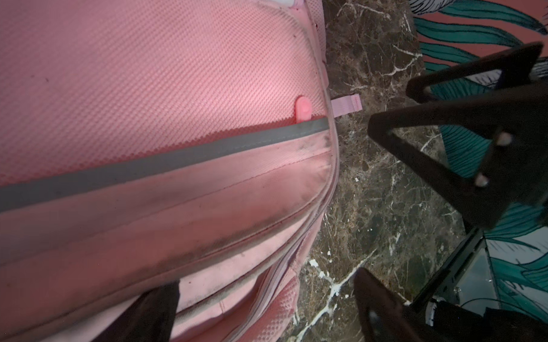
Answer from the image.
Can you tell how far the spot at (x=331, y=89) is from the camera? Roughly 12.4 inches.
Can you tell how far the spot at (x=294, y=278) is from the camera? Roughly 8.3 inches.
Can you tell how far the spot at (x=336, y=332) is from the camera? Roughly 11.2 inches.
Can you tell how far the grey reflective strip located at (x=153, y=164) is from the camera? Roughly 3.6 inches.
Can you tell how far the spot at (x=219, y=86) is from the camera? Roughly 4.5 inches.
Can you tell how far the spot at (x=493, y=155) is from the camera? Roughly 4.1 inches.
